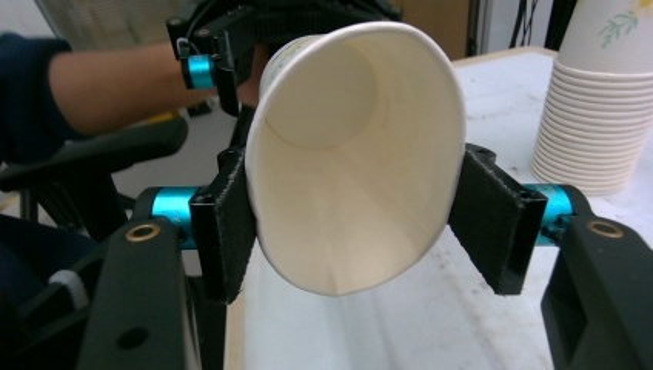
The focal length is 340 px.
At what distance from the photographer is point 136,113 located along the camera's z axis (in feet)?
1.12

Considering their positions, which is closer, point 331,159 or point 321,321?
point 331,159

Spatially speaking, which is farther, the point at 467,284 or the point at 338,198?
the point at 467,284

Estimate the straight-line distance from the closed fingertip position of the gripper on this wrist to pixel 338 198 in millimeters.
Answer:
24

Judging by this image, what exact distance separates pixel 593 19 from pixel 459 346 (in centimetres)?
22.7

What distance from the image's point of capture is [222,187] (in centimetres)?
7.7

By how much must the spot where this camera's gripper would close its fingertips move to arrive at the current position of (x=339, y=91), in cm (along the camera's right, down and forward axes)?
(-0.3, -4.5, 2.8)

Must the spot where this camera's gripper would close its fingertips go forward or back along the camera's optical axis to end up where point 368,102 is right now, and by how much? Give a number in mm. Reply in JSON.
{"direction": "forward", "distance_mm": 34}

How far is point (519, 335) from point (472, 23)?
202.9cm

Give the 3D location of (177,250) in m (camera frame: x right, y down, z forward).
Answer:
(-0.029, 0.013, 0.065)

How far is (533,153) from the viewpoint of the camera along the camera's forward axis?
0.999 ft

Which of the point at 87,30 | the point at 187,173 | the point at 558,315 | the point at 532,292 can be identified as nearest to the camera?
the point at 558,315

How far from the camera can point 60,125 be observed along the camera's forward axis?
33.4 centimetres

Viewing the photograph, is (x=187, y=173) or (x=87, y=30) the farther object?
(x=87, y=30)

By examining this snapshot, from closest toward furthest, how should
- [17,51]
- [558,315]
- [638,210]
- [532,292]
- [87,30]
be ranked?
[558,315], [532,292], [638,210], [17,51], [87,30]

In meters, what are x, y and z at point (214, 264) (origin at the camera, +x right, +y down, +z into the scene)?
(-0.025, 0.018, 0.075)

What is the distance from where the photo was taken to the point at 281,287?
0.25 metres

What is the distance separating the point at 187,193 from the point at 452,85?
0.07 metres

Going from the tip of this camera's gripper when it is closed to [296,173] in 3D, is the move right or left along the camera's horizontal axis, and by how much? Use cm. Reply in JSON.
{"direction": "left", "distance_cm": 2.1}

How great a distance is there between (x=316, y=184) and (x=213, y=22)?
105mm

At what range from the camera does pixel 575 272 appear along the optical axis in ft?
0.21

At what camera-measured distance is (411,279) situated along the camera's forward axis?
0.23 m

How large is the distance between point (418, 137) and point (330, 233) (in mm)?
45

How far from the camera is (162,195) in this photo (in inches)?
3.37

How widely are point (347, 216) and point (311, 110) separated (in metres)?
0.05

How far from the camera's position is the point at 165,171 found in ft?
5.65

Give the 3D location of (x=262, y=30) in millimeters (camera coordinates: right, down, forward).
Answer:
(-37, -89, 193)
